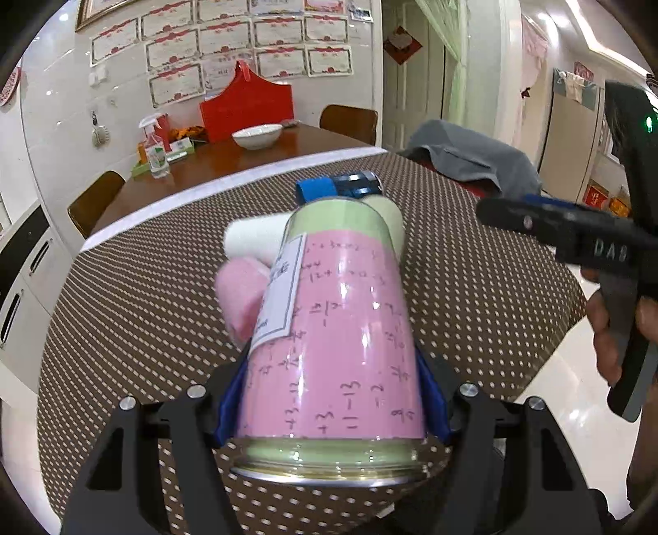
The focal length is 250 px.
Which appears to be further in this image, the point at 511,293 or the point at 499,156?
the point at 499,156

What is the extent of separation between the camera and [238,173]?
534mm

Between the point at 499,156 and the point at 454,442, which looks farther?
the point at 499,156

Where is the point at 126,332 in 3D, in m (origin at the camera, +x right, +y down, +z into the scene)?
(-0.239, 0.067, 0.219)

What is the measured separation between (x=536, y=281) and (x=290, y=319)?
1.081ft

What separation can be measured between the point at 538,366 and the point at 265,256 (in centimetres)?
29.2

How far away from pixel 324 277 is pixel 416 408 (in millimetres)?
60

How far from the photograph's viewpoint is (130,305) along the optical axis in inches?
9.78

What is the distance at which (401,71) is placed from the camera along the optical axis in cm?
170.1

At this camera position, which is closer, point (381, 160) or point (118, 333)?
point (118, 333)

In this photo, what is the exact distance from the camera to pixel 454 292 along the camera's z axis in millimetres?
250

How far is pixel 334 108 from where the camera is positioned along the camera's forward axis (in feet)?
3.358

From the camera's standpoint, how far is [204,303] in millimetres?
252

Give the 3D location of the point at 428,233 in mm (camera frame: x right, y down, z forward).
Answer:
(134, -57, 328)

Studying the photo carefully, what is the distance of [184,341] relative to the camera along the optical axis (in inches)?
8.52

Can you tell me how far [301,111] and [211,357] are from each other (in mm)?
1379

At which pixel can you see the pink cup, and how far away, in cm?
(333, 329), 8.4 cm

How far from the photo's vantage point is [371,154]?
58.2 centimetres
